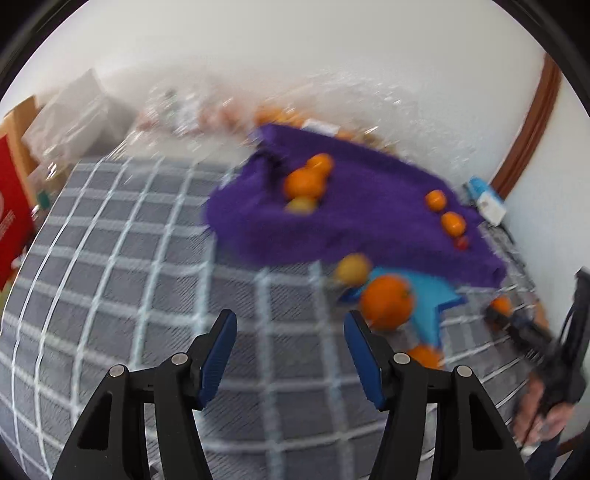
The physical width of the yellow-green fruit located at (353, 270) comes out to 2.5 centimetres.
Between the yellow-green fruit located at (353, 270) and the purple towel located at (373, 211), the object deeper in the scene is the purple towel.
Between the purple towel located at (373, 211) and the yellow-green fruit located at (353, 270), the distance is 11.7 centimetres.
